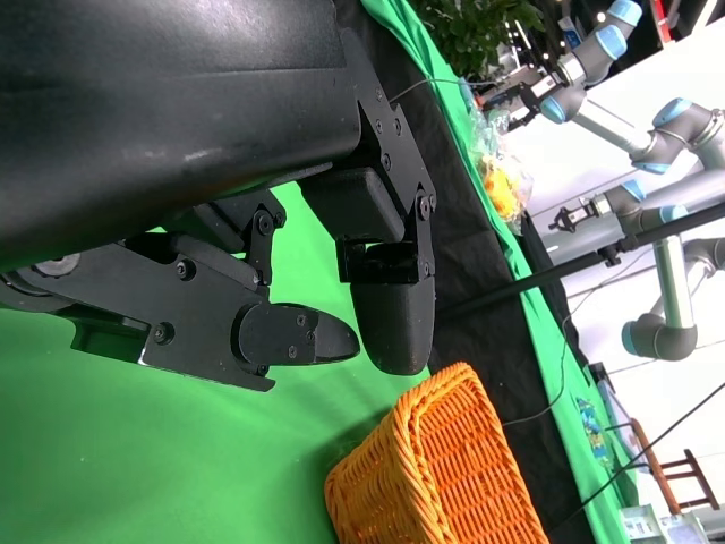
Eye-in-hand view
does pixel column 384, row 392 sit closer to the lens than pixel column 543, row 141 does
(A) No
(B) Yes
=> B
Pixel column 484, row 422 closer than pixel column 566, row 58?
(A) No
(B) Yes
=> B
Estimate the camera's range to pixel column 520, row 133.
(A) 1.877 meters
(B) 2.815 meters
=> A
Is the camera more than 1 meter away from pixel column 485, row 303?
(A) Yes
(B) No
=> B
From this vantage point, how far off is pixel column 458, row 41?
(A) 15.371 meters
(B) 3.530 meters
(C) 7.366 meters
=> B
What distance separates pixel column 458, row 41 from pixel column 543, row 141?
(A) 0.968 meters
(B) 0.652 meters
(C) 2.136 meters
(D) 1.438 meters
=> C
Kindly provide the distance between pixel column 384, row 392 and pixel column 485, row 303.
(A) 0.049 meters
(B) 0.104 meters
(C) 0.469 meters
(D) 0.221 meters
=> C
